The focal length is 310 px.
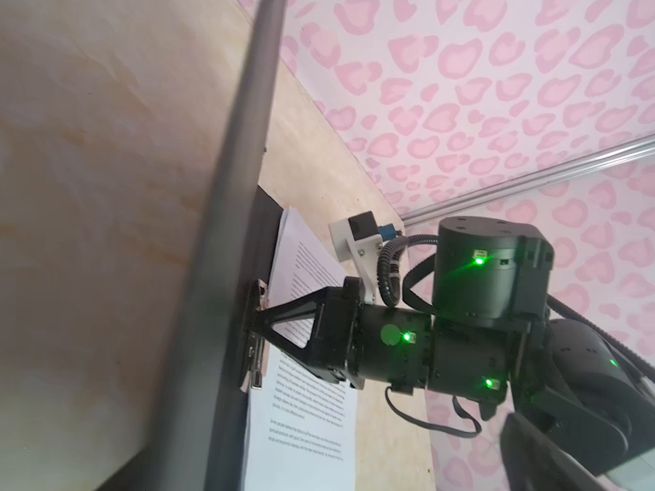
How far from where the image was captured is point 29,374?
16.8 cm

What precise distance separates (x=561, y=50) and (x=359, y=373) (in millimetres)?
619

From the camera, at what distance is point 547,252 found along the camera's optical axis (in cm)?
17.8

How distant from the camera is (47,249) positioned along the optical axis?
18.7 centimetres

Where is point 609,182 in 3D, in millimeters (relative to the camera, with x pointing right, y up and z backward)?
(675, 141, -705)

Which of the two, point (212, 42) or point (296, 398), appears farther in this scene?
point (212, 42)

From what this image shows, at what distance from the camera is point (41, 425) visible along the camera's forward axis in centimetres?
16.6

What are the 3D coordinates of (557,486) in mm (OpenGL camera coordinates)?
(51, -50, -65)

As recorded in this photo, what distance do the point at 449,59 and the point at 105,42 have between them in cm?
49.2

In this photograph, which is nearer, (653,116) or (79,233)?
(79,233)

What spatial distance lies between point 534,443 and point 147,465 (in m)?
0.094

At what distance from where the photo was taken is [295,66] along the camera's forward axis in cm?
53.6

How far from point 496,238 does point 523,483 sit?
0.431 feet

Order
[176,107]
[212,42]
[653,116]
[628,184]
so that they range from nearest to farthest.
[176,107] → [212,42] → [653,116] → [628,184]

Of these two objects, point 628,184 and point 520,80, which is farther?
point 628,184

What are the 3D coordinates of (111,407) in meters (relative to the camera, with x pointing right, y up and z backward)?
(-0.128, -0.091, -0.194)

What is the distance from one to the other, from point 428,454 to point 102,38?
0.786m

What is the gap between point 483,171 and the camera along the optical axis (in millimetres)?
776

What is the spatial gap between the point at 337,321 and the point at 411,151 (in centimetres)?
57.6

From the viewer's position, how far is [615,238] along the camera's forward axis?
66.6 centimetres

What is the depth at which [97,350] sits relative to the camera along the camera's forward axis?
0.194 meters

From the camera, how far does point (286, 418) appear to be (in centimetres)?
31.2

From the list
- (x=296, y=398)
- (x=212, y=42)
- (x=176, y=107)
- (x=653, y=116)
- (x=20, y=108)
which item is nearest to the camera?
(x=20, y=108)
